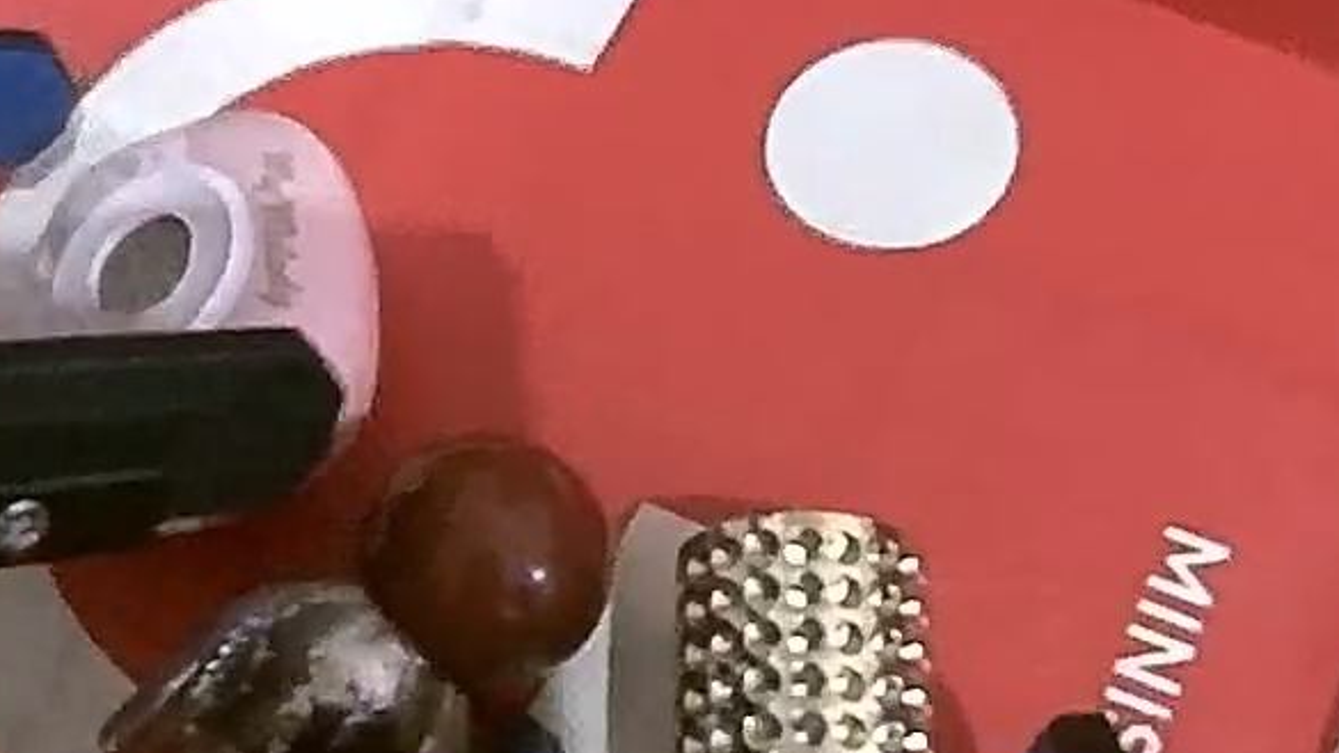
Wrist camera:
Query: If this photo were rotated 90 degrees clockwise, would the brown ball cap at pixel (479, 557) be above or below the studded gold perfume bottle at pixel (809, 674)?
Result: above
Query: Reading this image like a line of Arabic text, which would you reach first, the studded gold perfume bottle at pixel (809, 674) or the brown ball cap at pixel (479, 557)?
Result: the studded gold perfume bottle
